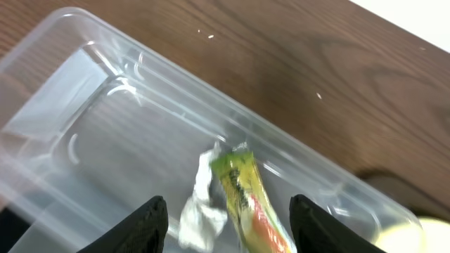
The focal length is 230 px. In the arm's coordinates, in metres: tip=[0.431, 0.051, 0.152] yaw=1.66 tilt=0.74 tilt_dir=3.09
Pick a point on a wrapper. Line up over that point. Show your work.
Wrapper: pixel (261, 231)
Going straight down, the gripper lands at: (207, 197)
Error right in the image: about 0.053 m
Error up in the image: about -0.032 m
Image right, in the arm's axes = (cos(yaw), sin(yaw)) = (cos(1.66), sin(1.66)) = (-0.089, 0.996)
Image up, in the arm's axes = (-sin(yaw), cos(yaw)) = (-0.996, -0.089)
Move = error right * image right + error up * image up = 0.053 * (-0.089, 0.996) + (-0.032) * (-0.996, -0.089) = (0.027, 0.056) m
Goal = tip + move = (0.431, 0.051) + (0.027, 0.056) = (0.458, 0.107) m
Length of the move = sqrt(0.027^2 + 0.056^2) = 0.062 m
Lined up before the move (within 0.02 m)? 0.062 >= 0.02, so no
